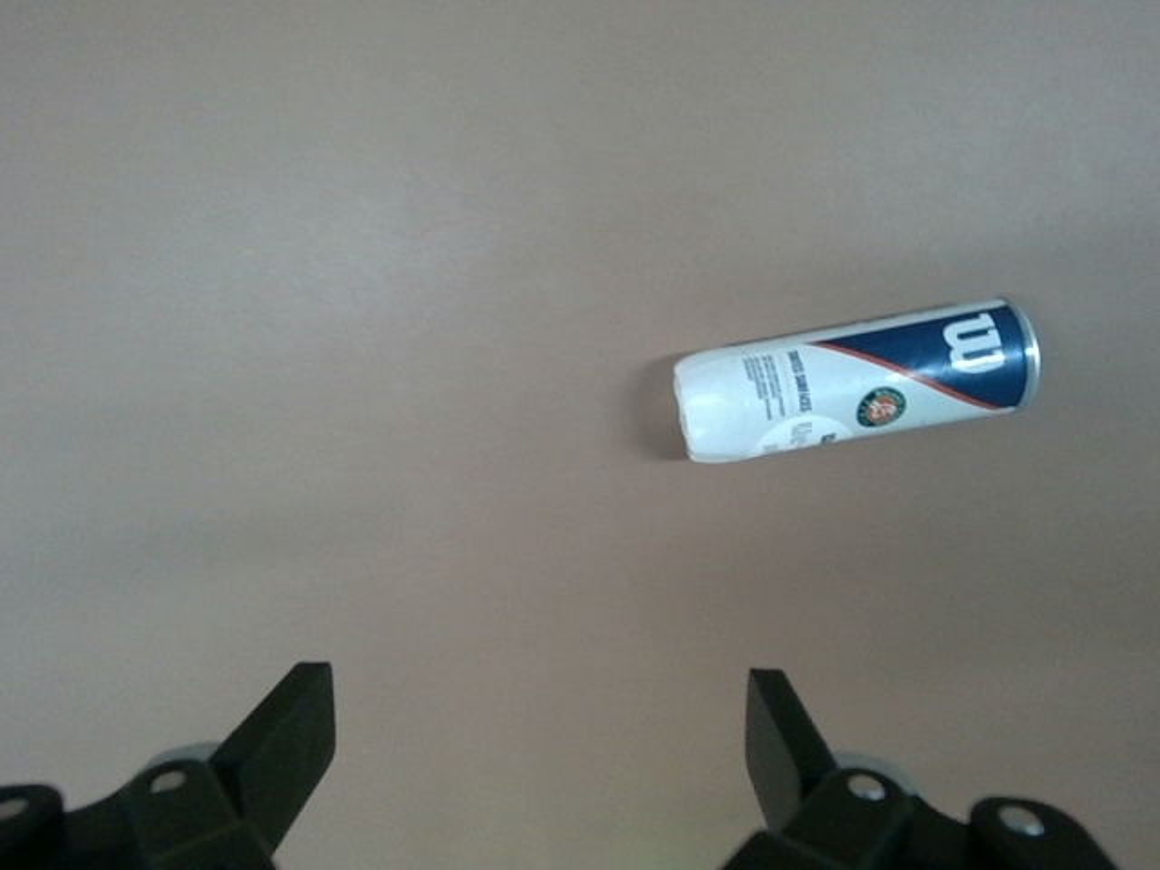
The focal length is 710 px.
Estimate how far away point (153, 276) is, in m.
0.501
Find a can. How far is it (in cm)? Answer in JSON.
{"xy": [952, 363], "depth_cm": 42.1}
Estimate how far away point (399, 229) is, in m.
0.487
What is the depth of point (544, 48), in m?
0.455
